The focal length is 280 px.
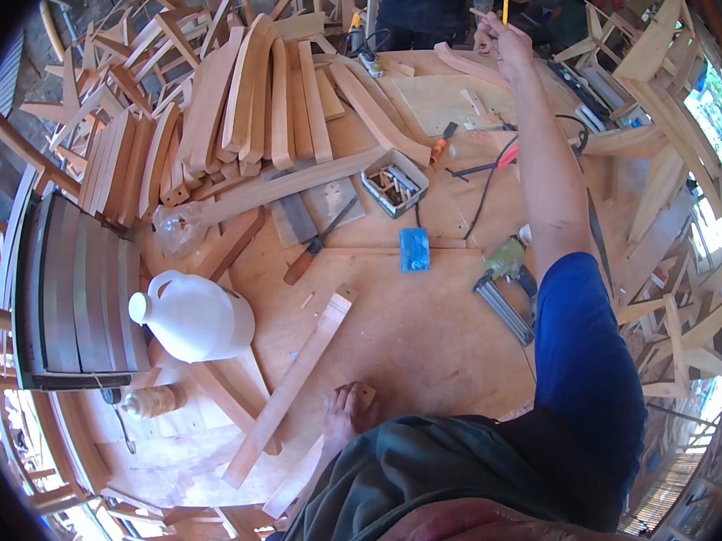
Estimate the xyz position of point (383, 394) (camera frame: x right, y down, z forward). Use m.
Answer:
(0.045, 0.264, 0.548)

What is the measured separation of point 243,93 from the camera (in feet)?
1.735

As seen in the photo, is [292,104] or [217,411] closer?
[217,411]

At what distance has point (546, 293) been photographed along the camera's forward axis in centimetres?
25.5

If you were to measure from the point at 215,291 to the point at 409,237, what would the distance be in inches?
15.36

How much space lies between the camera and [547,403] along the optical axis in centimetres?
19.9

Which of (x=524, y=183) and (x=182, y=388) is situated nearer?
(x=524, y=183)

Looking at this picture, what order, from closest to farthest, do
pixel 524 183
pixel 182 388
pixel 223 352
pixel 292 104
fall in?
1. pixel 524 183
2. pixel 223 352
3. pixel 182 388
4. pixel 292 104

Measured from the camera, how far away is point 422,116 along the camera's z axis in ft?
2.309

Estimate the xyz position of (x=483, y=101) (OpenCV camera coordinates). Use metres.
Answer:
(0.391, -0.546, 0.711)

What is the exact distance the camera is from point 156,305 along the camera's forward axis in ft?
0.969

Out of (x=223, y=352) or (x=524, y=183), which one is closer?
(x=524, y=183)

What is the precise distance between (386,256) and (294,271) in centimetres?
20.6

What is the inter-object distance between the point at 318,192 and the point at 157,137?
1.823ft

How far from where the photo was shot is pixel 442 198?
652 millimetres

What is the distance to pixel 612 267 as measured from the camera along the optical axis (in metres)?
0.601

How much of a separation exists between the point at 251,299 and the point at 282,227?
0.579 ft

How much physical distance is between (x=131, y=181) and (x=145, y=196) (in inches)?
3.60

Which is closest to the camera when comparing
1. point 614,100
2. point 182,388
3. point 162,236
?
point 182,388

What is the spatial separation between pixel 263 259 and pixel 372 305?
0.878 feet

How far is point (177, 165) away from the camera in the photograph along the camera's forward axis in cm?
61.3

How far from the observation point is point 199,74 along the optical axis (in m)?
0.577

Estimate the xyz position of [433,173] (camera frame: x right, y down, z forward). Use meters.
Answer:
(0.185, -0.248, 0.667)
